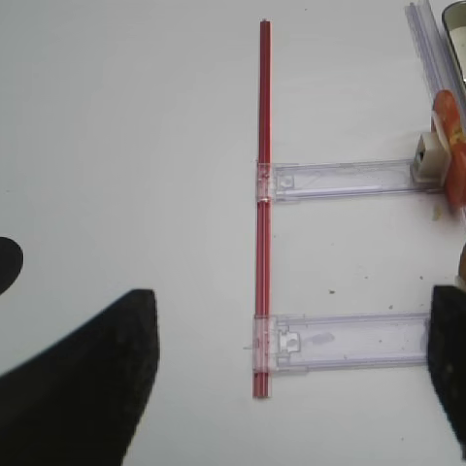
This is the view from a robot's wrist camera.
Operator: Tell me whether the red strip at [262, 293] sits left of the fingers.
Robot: yes
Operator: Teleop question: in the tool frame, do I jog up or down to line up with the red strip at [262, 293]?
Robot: down
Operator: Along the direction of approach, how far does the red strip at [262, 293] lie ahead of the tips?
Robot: 17.9 cm
